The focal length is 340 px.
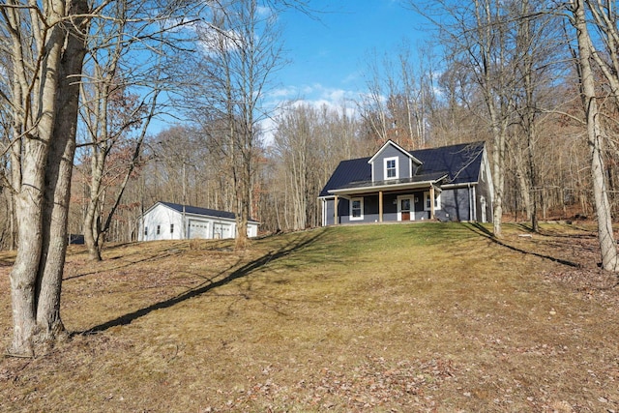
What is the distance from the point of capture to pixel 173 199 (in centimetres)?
3947

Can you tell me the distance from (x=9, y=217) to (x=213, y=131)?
22.4 m

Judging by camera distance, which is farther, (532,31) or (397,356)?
(532,31)

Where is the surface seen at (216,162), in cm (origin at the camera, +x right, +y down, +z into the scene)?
(-421, -201, 1546)

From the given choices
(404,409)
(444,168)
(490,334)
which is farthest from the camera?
(444,168)

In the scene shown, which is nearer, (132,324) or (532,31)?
(132,324)

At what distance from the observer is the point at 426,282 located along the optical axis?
8.45 metres

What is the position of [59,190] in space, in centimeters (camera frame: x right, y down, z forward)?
(-344, -23, 472)

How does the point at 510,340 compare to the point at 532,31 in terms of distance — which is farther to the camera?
the point at 532,31

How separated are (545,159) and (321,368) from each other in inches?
1216

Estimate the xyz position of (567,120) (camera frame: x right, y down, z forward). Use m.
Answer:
(10.07, -3.36, 13.38)

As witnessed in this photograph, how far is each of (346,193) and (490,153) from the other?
15.9 metres

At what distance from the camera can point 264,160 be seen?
125 feet

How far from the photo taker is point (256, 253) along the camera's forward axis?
45.0 feet

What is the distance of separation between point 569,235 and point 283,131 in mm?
28627

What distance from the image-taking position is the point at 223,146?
14.6m

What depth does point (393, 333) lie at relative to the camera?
5.49 meters

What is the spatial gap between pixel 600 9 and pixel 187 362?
10988 millimetres

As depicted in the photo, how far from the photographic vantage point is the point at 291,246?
53.8ft

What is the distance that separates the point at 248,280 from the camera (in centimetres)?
937

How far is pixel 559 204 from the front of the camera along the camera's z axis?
32.3 meters

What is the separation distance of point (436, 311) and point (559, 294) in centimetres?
264

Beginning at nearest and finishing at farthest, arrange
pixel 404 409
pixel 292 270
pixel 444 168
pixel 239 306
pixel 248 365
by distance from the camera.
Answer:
pixel 404 409
pixel 248 365
pixel 239 306
pixel 292 270
pixel 444 168
